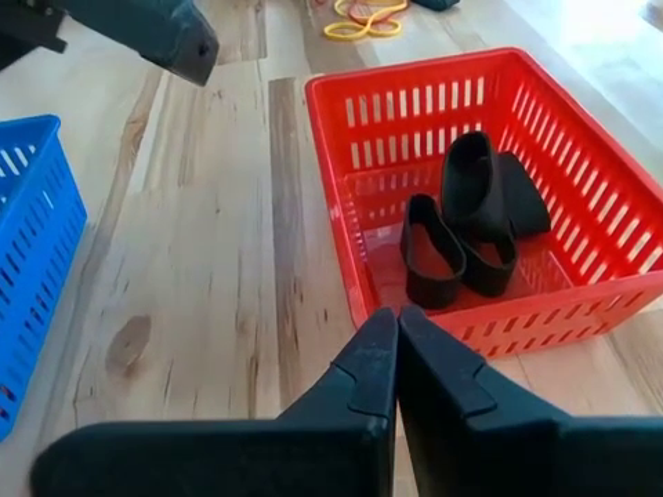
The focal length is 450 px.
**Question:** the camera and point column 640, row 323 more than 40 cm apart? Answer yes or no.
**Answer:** no

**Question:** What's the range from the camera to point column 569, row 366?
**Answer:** 16.8 cm

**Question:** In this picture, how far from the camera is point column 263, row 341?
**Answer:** 19.3 cm

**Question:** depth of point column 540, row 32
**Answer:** 35.5 cm

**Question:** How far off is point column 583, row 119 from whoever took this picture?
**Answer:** 17.9 cm

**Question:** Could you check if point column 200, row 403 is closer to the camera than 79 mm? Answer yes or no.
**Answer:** no

